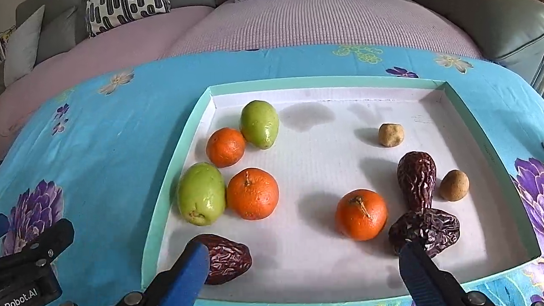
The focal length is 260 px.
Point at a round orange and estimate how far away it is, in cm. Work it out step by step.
Position in the image: (252, 195)
Opposite edges: (226, 194), (278, 194)
Size in pixels = 278 - 226 = 52 px
True size ~ 3.8 cm
Distance = focal length * true size / size in pixels = 260 * 3.8 / 52 = 19.0 cm
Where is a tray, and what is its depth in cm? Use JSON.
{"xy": [325, 152], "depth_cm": 24.0}
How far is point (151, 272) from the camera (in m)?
0.15
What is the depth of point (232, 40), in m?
0.45
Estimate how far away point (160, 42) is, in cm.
54.4
